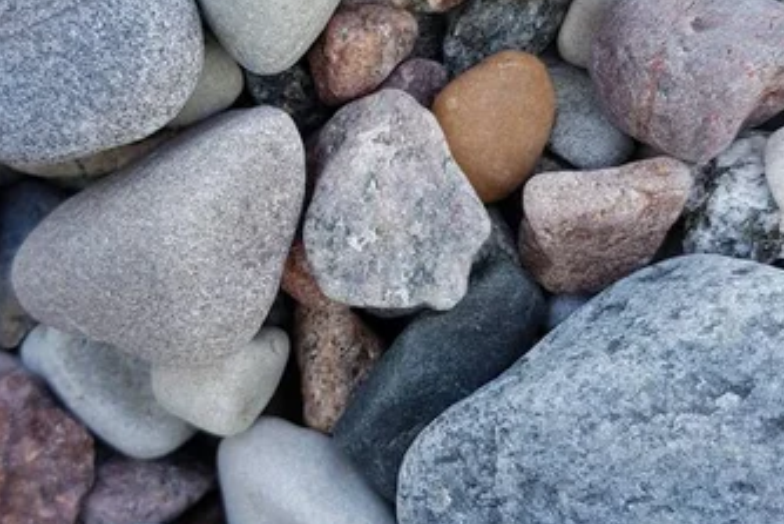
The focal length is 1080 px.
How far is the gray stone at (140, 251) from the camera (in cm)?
27.4
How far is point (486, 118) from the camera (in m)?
0.292
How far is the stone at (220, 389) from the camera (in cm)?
30.0
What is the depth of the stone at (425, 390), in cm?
29.2
